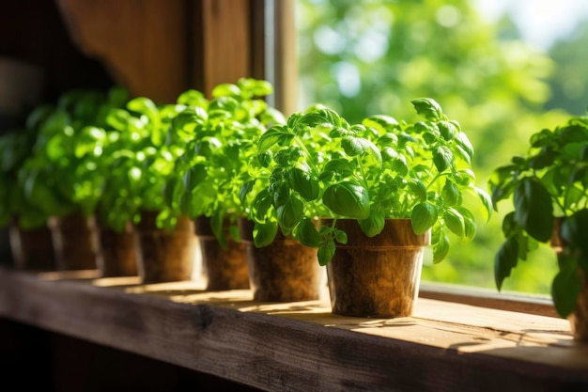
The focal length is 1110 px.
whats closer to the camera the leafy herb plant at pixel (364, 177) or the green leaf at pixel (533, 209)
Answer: green leaf
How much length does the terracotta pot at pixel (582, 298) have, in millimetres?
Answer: 111
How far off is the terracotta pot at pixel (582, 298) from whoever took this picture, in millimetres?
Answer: 974
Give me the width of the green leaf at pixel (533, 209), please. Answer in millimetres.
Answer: 33
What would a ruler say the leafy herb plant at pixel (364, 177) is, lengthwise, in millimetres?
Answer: 223
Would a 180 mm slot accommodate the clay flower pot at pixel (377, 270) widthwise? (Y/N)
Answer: Y
